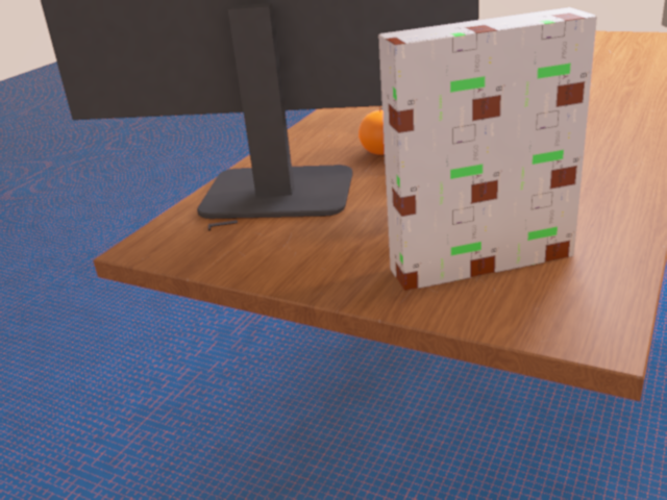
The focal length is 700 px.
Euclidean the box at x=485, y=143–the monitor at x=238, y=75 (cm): 38.5
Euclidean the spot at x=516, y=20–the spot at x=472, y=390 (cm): 136.1
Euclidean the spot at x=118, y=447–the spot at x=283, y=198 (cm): 110.9
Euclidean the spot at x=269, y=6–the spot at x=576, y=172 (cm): 44.3
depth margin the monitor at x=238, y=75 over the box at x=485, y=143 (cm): 21.8
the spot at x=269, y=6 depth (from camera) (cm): 91.7
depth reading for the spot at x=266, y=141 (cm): 100.6
